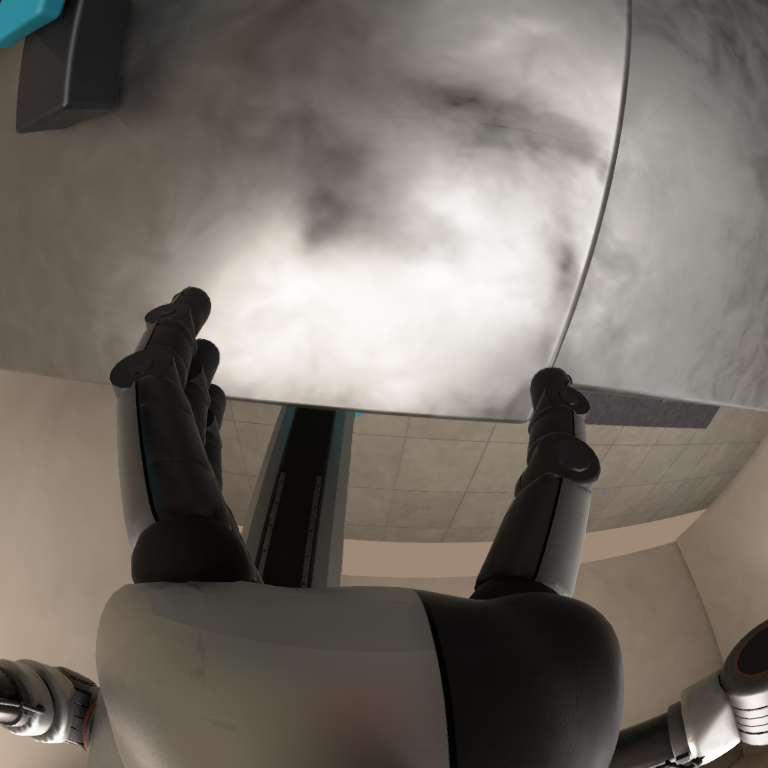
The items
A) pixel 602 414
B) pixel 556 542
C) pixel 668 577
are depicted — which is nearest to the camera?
pixel 556 542

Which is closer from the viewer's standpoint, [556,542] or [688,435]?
[556,542]

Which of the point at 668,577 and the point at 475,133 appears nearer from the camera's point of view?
the point at 475,133

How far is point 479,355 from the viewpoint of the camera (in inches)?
9.89

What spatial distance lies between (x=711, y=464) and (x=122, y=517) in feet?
12.709

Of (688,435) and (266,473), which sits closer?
(266,473)

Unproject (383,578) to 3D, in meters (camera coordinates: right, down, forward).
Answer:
(-0.004, 1.591, 2.483)

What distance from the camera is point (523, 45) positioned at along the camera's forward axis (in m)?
0.120

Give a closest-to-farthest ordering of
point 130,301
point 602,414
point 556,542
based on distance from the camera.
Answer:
point 556,542 → point 130,301 → point 602,414

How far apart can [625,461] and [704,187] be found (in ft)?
6.660

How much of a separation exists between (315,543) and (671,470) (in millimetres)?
2570

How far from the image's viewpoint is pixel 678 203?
0.214 m

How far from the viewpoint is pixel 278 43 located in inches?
4.81

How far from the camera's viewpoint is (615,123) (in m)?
0.143

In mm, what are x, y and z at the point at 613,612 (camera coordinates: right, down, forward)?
(2125, 2116, 2150)

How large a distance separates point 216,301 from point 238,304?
0.018 m

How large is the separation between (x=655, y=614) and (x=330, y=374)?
3962 mm

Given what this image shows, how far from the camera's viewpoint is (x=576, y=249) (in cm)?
20.0

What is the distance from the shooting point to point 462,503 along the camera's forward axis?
1.857m

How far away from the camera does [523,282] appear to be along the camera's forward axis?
0.216 m

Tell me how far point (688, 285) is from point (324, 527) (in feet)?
2.402

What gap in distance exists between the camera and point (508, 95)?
0.469 feet

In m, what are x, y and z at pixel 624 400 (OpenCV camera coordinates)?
(1.204, 0.083, 1.415)
